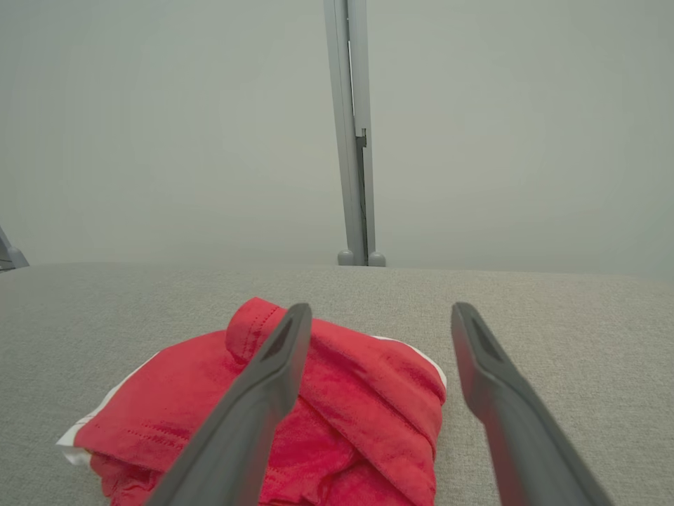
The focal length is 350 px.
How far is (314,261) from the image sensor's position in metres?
0.86

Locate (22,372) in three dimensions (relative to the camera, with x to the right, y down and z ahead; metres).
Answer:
(-0.291, 0.111, 0.335)

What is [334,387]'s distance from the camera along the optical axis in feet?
0.63

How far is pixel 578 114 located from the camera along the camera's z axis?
58.5 cm

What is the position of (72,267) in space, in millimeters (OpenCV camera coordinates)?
(-417, 24, 588)

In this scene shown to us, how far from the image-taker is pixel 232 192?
83.5cm

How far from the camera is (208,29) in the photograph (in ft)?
2.29

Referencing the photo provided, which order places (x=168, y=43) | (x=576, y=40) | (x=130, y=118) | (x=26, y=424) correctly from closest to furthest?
(x=26, y=424) → (x=576, y=40) → (x=168, y=43) → (x=130, y=118)

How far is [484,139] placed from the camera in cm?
64.6

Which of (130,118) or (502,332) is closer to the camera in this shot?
(502,332)

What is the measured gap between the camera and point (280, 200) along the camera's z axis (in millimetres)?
815

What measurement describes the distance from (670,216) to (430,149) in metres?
0.49

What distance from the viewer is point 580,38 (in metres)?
0.54

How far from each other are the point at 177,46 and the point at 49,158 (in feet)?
1.50

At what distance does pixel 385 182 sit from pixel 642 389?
57.4cm

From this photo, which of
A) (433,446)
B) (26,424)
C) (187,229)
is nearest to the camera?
(433,446)

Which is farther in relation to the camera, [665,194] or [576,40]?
[665,194]

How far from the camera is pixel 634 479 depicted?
0.18 metres

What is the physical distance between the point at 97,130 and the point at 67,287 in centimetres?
49.0

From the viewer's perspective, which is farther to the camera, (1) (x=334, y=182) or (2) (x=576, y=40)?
(1) (x=334, y=182)

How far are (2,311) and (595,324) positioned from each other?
686 millimetres

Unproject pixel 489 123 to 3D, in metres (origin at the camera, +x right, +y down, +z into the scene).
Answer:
(0.282, -0.240, 0.632)

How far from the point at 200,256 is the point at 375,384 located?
83.6cm
